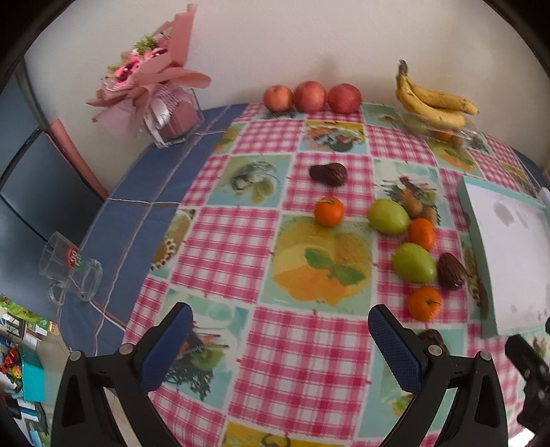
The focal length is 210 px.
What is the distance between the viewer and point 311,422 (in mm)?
140

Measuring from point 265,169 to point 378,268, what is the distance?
0.735 feet

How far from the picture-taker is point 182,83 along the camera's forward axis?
28.0 cm

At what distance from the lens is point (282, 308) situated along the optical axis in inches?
8.24

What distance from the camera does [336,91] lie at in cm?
35.6

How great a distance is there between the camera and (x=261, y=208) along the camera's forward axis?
282mm

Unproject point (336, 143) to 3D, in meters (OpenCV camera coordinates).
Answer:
(0.100, -0.171, 0.328)

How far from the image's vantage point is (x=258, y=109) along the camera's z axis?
463 millimetres

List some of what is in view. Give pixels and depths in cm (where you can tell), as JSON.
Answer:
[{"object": "checked cloth", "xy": [303, 347], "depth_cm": 18.4}, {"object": "wrapped bouquet", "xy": [151, 79]}, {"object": "glass mug", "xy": [70, 272]}, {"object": "clear bowl", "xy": [457, 132]}]

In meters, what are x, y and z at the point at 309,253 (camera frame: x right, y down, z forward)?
(0.035, 0.013, 0.236)

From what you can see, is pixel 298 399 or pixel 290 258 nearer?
pixel 298 399

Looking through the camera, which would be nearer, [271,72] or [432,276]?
[432,276]

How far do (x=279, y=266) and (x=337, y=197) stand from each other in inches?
4.81

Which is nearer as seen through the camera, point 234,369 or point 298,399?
point 298,399

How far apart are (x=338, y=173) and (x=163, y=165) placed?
379 millimetres

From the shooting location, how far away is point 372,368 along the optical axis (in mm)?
160

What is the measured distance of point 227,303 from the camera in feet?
0.726

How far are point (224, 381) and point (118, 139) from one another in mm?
501
